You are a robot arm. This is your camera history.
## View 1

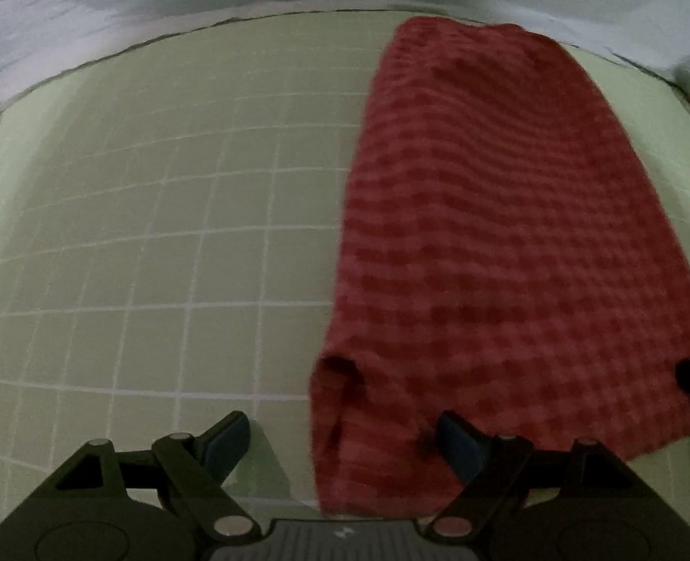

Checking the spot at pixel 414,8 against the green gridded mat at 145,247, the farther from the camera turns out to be the spot at pixel 414,8.
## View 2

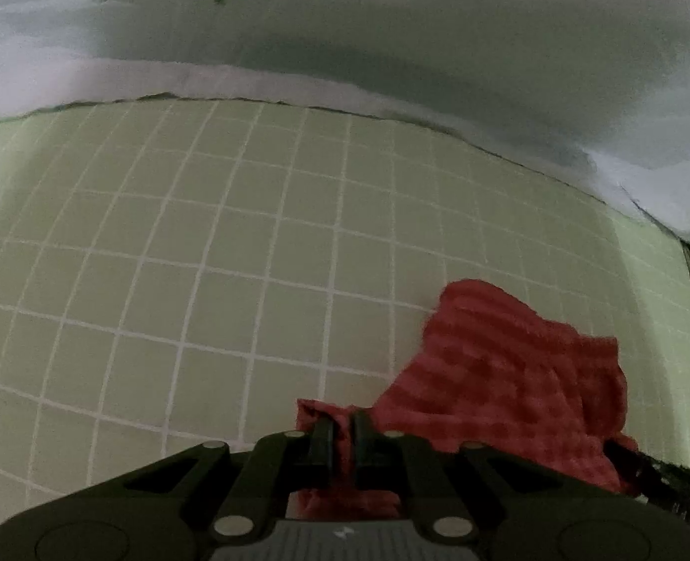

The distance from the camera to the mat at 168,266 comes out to 8.4 inches.
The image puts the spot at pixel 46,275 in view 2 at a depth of 7.3 inches.
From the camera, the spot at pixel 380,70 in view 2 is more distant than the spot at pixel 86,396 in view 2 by 6.0 inches.
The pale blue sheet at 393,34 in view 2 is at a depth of 11.3 inches.
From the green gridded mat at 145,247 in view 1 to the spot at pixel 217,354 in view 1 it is 3.3 inches.
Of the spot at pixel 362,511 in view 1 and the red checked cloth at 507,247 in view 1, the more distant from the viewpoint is the red checked cloth at 507,247 in view 1.
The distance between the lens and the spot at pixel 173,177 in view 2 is 9.6 inches.
